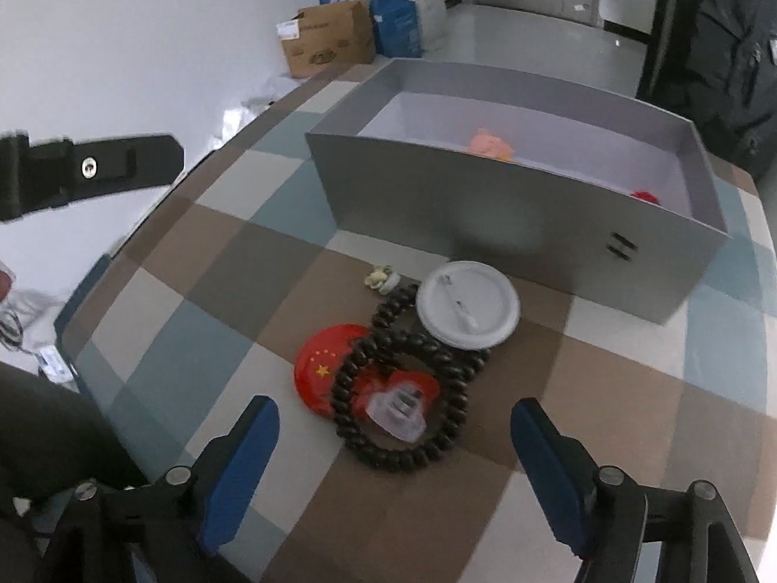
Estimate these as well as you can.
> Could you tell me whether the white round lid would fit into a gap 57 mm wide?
Yes.
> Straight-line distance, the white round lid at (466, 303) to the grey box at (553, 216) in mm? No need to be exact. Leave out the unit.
49
